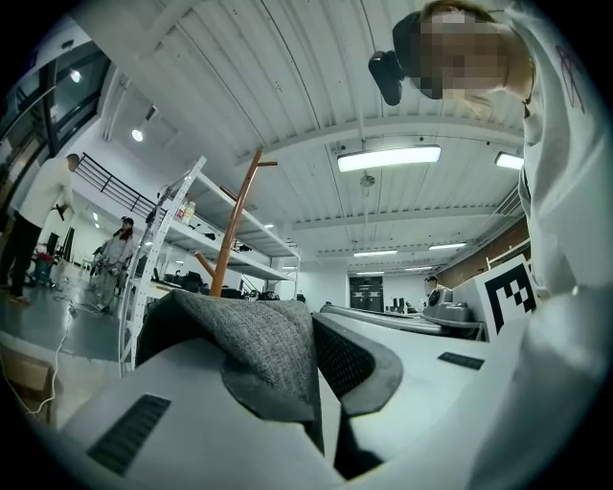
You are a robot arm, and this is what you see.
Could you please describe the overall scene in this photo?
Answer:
This is a fisheye view of a large indoor workspace with a white ribbed ceiling and bright rectangular lights. A piece of grey fabric lies in the foreground among pale gripper parts, with a white shelving unit and a brown wooden pole behind it. A person in a white top leans in at the upper right, and other people are visible further back.
From the brown pole at [232, 229], how far is pixel [357, 229], in meters?
Answer:
About 2.88 m
farther from camera: pixel [363, 268] or the brown pole at [232, 229]?
Answer:
Pixel [363, 268]
what is distance of pixel [410, 250] to the camera
Report lengths in meters.
Answer:
About 3.44 m
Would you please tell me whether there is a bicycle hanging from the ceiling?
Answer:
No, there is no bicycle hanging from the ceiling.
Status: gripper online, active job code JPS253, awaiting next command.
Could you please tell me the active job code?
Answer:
The active job code is JPS253.
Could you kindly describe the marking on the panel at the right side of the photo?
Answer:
It has a black and white blocky square pattern, like a fiducial marker.
